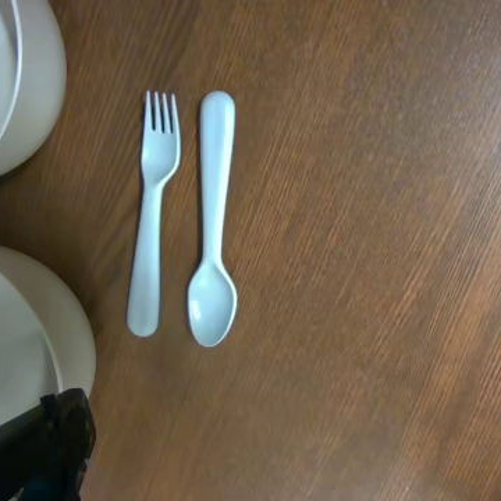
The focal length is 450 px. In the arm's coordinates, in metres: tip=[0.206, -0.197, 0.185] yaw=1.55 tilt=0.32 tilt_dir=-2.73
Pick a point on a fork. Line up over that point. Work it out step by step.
Fork: at (160, 157)
Going straight down, the gripper lands at: (352, 260)
Gap right in the image ~ -0.122 m
Gap up in the image ~ 0.063 m
Image right, in the arm's axes = (cos(yaw), sin(yaw)) = (cos(1.55), sin(1.55)) = (0.021, 1.000)
Image up, in the arm's axes = (-sin(yaw), cos(yaw)) = (-1.000, 0.021)
Move = gap right * image right + gap up * image up = -0.122 * (0.021, 1.000) + 0.063 * (-1.000, 0.021) = (-0.066, -0.121) m
New position = tip + move = (0.206, -0.197) + (-0.066, -0.121) = (0.140, -0.318) m
Distance to move = sqrt((-0.066)**2 + (-0.121)**2) = 0.138 m
Lined up before the move (within 0.02 m)? 0.138 >= 0.02, so no
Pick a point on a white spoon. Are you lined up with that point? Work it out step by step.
White spoon: at (212, 297)
Going straight down, the gripper lands at: (352, 260)
Gap right in the image ~ -0.090 m
Gap up in the image ~ -0.026 m
Image right, in the arm's axes = (cos(yaw), sin(yaw)) = (cos(1.55), sin(1.55)) = (0.021, 1.000)
Image up, in the arm's axes = (-sin(yaw), cos(yaw)) = (-1.000, 0.021)
Move = gap right * image right + gap up * image up = -0.090 * (0.021, 1.000) + (-0.026) * (-1.000, 0.021) = (0.024, -0.091) m
New position = tip + move = (0.206, -0.197) + (0.024, -0.091) = (0.230, -0.288) m
Distance to move = sqrt(0.024**2 + (-0.091)**2) = 0.094 m
Lined up (within 0.02 m)? 0.094 >= 0.02, so no
